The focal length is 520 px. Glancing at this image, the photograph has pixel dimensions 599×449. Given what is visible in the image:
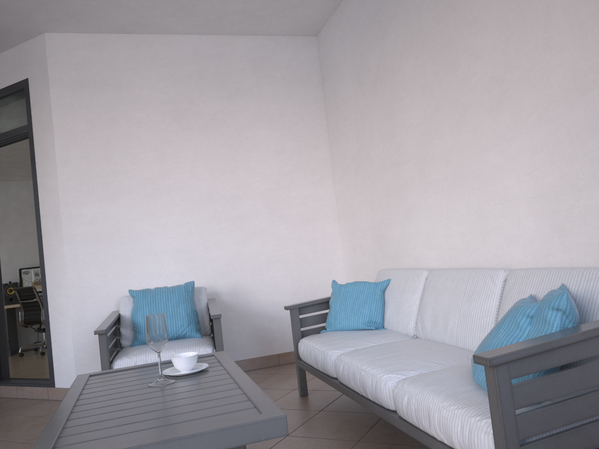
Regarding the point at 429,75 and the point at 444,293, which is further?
the point at 429,75

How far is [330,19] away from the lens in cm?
443

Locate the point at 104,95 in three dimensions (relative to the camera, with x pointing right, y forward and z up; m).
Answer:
(-1.58, 4.21, 1.05)

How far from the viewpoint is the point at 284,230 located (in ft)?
14.9

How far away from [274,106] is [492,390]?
3.59 meters

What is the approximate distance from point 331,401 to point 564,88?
7.10ft

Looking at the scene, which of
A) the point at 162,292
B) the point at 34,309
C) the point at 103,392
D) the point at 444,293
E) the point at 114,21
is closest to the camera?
the point at 103,392

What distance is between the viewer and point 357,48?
13.0 feet

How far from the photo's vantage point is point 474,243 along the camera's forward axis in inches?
110

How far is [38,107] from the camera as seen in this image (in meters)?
4.16

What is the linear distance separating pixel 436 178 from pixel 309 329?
1292 millimetres

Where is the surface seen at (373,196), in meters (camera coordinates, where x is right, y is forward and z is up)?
(0.56, 3.95, 0.22)

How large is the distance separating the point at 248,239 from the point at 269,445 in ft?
6.92

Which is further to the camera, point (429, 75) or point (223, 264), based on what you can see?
point (223, 264)

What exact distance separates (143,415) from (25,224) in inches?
304

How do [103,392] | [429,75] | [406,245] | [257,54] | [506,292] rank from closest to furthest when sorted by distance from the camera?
[103,392] < [506,292] < [429,75] < [406,245] < [257,54]

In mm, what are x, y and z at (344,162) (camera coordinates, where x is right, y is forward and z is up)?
(387, 4424, 531)

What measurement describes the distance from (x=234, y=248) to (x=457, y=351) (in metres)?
2.44

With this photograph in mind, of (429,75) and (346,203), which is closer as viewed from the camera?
(429,75)

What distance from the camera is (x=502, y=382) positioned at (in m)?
1.44

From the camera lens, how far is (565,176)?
217 centimetres

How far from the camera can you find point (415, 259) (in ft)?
11.2

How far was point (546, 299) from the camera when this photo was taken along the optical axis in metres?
1.64
